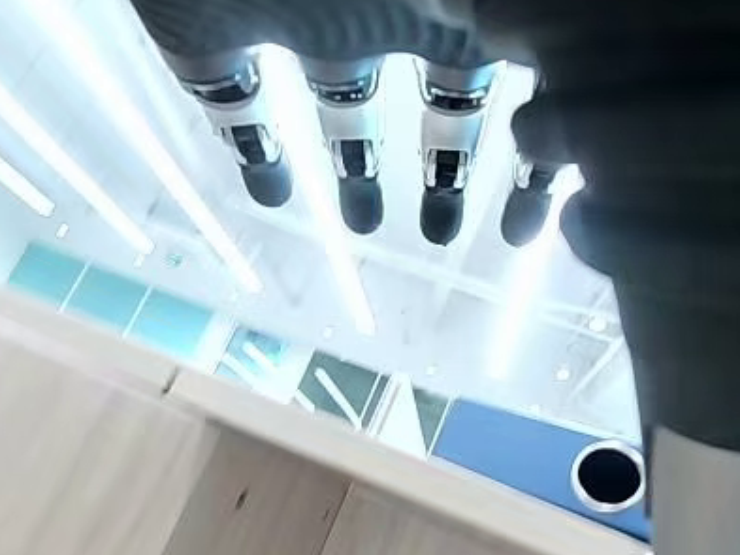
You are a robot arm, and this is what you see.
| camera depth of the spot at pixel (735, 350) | 6.3 centimetres |
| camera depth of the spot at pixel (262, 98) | 14.8 centimetres |
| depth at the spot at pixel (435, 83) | 14.3 centimetres |
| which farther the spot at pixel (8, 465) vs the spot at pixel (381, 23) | The spot at pixel (8, 465) |
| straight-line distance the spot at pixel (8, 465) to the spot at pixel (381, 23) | 16.6 centimetres |
